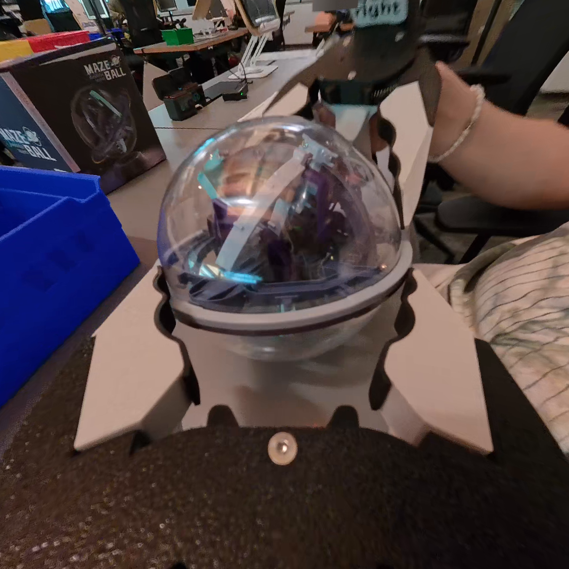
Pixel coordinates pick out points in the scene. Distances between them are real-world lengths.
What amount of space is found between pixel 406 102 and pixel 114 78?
0.452m

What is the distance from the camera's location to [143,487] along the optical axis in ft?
0.146

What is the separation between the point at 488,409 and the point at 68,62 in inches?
21.40

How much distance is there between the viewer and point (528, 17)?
2.431 ft

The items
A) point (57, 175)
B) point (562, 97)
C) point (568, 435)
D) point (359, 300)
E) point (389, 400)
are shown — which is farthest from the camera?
point (562, 97)

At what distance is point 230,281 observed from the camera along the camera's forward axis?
10.4 cm

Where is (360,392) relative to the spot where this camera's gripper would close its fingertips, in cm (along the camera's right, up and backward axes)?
(5.8, -9.6, -2.8)

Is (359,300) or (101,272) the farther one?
(101,272)

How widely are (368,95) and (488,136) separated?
0.185 m

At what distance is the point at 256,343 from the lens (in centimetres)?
11.9

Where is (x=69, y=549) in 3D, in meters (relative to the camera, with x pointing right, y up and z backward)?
(-0.034, -0.042, -0.038)

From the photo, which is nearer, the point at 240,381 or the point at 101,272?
the point at 240,381

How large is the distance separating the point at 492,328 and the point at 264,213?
0.219 meters

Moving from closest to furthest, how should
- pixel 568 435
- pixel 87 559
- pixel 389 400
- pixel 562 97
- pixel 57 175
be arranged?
1. pixel 87 559
2. pixel 389 400
3. pixel 568 435
4. pixel 57 175
5. pixel 562 97

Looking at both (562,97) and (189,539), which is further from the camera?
(562,97)

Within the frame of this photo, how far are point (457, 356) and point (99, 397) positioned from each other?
104mm

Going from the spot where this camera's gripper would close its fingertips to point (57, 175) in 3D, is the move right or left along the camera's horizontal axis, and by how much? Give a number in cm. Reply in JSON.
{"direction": "left", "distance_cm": 22.2}

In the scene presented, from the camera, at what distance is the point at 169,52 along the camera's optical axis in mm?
2565

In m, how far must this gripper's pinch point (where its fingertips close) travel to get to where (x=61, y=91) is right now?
0.427

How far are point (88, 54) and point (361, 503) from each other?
552 millimetres

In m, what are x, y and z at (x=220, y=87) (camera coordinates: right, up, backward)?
(-0.238, 0.730, -0.886)

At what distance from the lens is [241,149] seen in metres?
0.115

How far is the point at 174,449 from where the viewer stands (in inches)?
1.95

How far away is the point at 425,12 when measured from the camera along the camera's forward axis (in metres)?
1.978

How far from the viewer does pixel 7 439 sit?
0.178 meters

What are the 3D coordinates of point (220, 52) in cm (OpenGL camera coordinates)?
(-74.6, 272.3, -280.3)

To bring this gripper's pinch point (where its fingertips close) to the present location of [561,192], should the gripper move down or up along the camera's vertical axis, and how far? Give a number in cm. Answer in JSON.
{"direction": "up", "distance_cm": 9.4}
